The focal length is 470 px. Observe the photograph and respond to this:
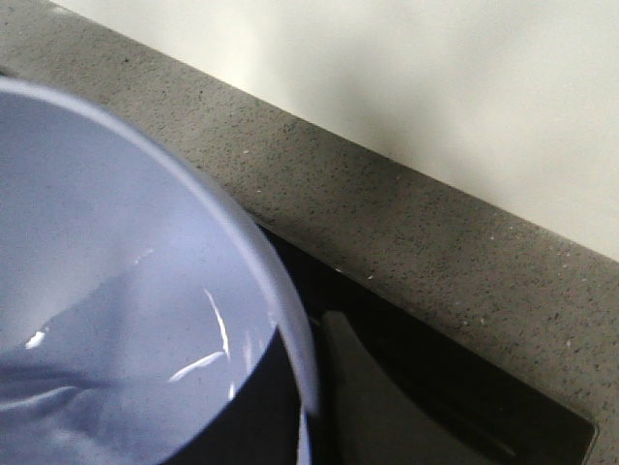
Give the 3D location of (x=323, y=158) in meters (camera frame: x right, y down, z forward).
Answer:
(0.009, -0.054, 0.398)

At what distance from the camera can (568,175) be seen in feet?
0.94

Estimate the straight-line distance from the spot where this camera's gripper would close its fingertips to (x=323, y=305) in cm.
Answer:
21.4

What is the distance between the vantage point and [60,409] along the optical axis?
0.15m

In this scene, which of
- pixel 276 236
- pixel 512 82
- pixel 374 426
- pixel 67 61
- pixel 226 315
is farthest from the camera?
pixel 67 61

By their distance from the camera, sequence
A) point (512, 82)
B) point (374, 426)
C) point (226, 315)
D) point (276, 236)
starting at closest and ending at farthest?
point (374, 426), point (226, 315), point (512, 82), point (276, 236)

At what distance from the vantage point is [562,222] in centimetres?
32.3

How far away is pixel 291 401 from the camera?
3.03 inches

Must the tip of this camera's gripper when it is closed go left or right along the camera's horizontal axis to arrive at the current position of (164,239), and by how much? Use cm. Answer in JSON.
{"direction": "left", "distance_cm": 4.6}

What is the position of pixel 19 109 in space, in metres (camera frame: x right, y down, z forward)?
(-0.075, -0.029, 0.122)

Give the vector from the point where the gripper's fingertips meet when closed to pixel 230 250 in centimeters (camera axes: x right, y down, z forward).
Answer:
(-2.4, -2.4, 1.8)

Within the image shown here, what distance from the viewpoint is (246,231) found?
0.438 feet

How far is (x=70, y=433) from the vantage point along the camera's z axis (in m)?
0.15

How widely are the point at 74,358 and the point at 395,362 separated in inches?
7.95

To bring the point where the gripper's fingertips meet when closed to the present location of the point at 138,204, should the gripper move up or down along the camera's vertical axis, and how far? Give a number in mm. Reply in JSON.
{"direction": "up", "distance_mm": 37}

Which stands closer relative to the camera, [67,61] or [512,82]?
[512,82]

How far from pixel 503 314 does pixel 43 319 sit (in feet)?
0.88

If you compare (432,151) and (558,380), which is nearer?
(558,380)

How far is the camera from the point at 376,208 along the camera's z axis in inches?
14.49

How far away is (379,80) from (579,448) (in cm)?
25.0

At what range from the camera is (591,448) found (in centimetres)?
26.9

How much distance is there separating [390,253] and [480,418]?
121 millimetres

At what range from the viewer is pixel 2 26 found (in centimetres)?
55.1

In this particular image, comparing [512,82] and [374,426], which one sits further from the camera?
[512,82]

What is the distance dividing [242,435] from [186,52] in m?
0.42

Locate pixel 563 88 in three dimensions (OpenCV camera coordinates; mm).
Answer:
(127, -68, 243)

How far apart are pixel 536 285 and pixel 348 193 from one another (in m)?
0.15
